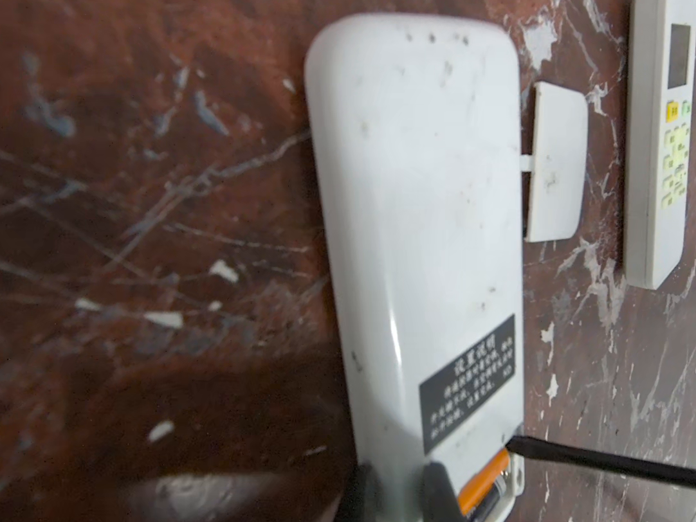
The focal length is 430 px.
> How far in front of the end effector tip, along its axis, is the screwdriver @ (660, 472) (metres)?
0.015
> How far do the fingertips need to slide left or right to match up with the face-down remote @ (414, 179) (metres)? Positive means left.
-0.003
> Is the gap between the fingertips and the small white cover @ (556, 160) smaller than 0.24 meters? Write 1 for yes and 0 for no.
1
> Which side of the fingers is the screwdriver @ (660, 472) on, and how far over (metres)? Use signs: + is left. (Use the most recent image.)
-0.069
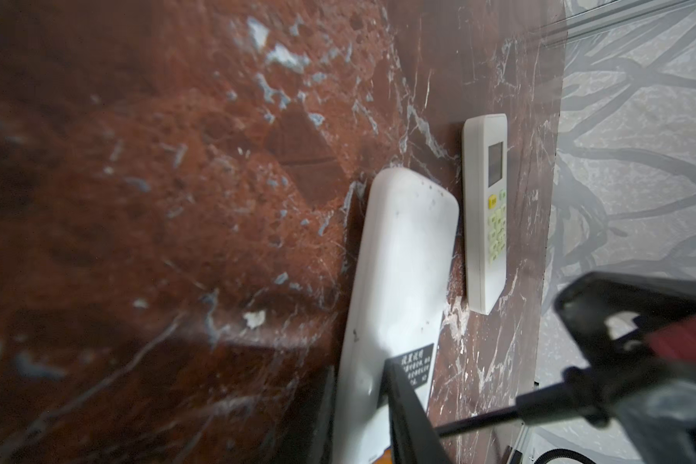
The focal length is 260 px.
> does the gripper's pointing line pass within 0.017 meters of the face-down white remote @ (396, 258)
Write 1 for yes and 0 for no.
0
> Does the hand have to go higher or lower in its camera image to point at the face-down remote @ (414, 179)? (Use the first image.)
up
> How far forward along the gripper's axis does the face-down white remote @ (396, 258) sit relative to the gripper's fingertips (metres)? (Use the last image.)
0.020
